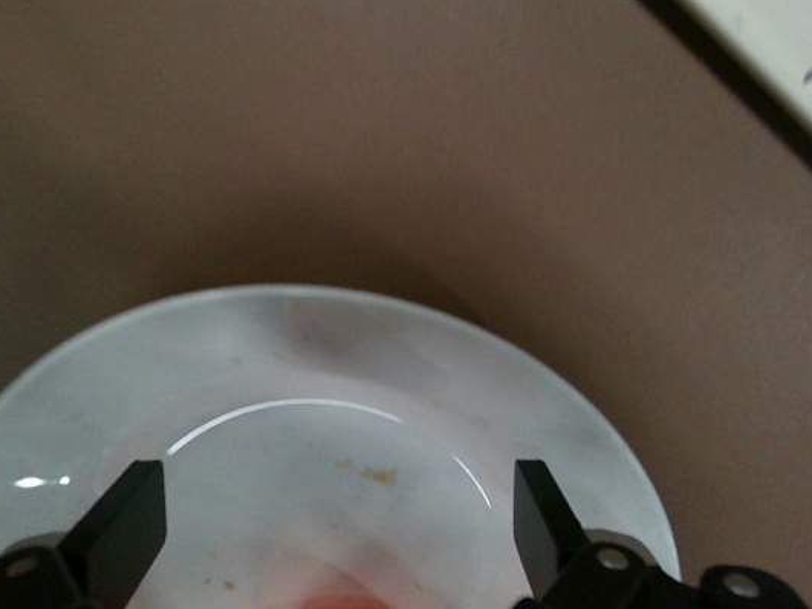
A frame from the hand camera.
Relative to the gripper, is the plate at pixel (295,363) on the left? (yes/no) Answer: Yes.
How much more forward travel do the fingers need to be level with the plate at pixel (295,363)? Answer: ~0.014 m.
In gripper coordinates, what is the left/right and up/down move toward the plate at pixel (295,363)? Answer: Left 0.014 m, up 0.027 m.
